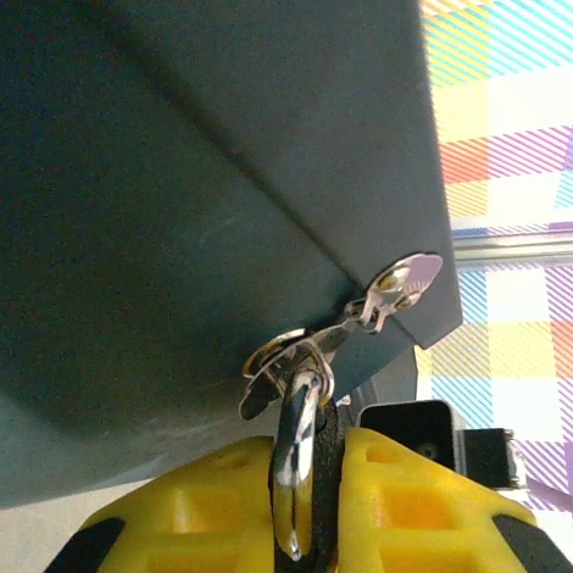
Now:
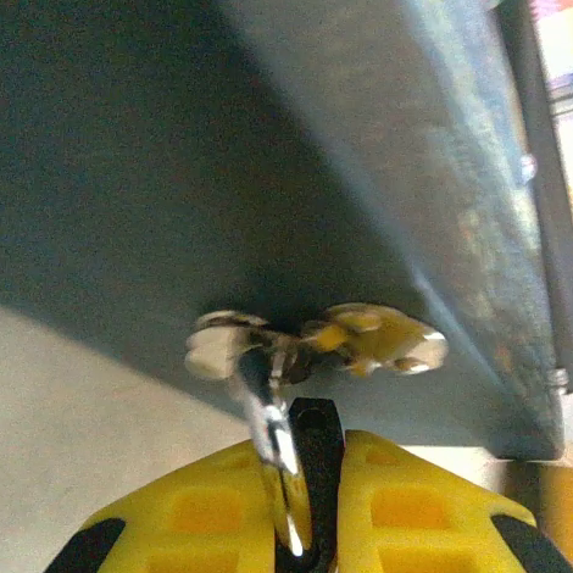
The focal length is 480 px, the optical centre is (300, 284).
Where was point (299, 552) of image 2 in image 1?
moved
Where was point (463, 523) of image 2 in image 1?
on the gripper
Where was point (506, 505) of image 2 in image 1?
on the gripper
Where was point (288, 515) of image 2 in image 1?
moved
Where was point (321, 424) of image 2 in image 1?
moved
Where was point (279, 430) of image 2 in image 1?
moved
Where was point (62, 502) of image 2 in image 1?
out of view
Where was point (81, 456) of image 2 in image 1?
out of view
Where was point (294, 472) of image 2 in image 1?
moved
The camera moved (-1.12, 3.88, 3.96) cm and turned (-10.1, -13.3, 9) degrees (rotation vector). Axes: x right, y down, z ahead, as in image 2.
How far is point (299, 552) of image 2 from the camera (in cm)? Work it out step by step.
Match in image 1: it moved, so can't triangulate
Depth ~ 6.2 cm
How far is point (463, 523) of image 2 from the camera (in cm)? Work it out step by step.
Match in image 1: it moves with the camera, so can't triangulate
Depth ~ 6.2 cm
